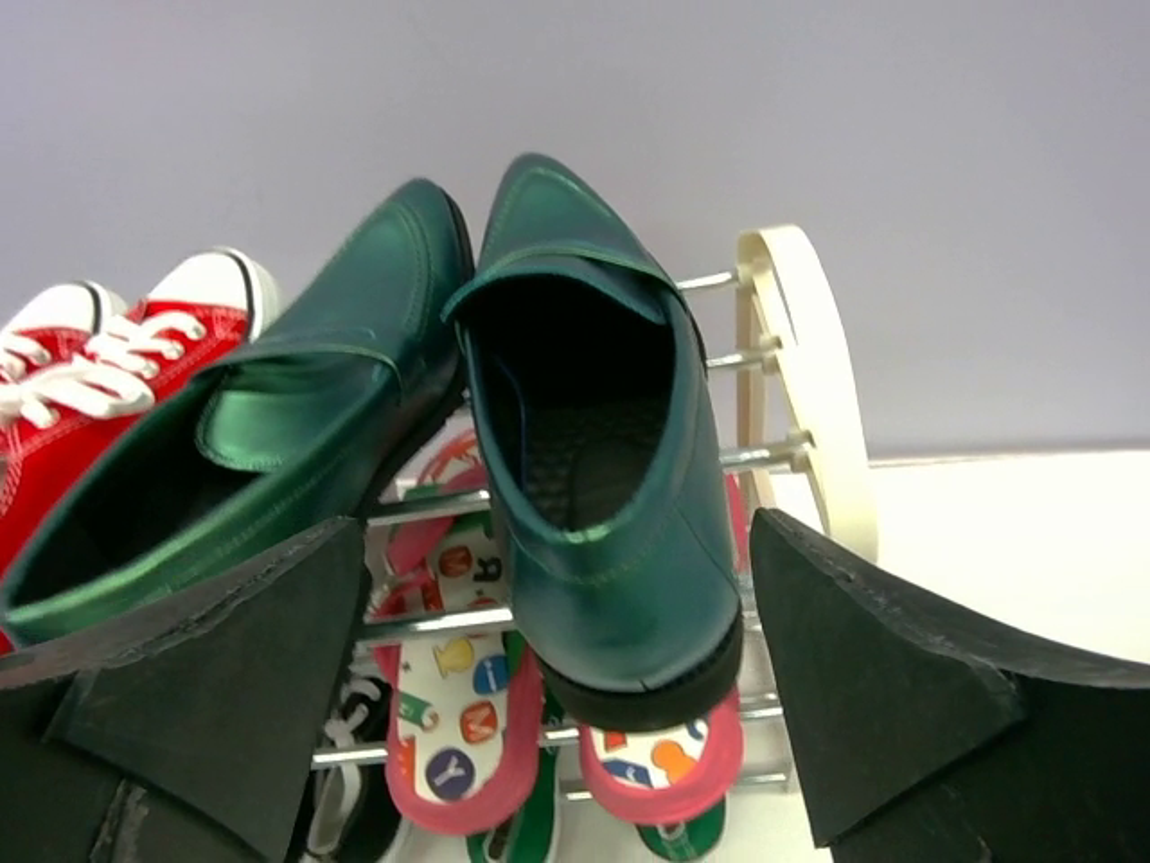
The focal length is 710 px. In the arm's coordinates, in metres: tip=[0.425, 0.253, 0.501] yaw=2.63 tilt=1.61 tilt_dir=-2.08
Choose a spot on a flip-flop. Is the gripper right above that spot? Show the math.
Flip-flop: pixel (464, 711)
Spot straight below the gripper: (617, 690)
Error right in the image ~ -0.104 m
Error up in the image ~ 0.059 m (measured in the arm's xy plane; from this camera angle, the point appears below the landing spot)
Image right, in the arm's axes = (cos(yaw), sin(yaw)) = (cos(2.63), sin(2.63)) = (-0.872, 0.490)
Image up, in the arm's axes = (-sin(yaw), cos(yaw)) = (-0.490, -0.872)
Move = error right * image right + error up * image up = -0.104 * (-0.872, 0.490) + 0.059 * (-0.490, -0.872) = (0.062, -0.102) m
Target = tip + move = (0.425, 0.253) + (0.062, -0.102) = (0.487, 0.151) m
Distance to move = sqrt(0.062**2 + (-0.102)**2) = 0.119 m
Lined up (within 0.02 m)? 0.119 >= 0.02, so no
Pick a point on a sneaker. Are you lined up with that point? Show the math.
Sneaker: pixel (69, 313)
Spot straight below the gripper: (617, 690)
Error right in the image ~ -0.289 m
Error up in the image ~ 0.220 m
Image right, in the arm's axes = (cos(yaw), sin(yaw)) = (cos(2.63), sin(2.63)) = (-0.872, 0.490)
Image up, in the arm's axes = (-sin(yaw), cos(yaw)) = (-0.490, -0.872)
Move = error right * image right + error up * image up = -0.289 * (-0.872, 0.490) + 0.220 * (-0.490, -0.872) = (0.144, -0.333) m
Target = tip + move = (0.425, 0.253) + (0.144, -0.333) = (0.569, -0.080) m
Distance to move = sqrt(0.144**2 + (-0.333)**2) = 0.363 m
Lined up (within 0.02 m)? 0.363 >= 0.02, so no
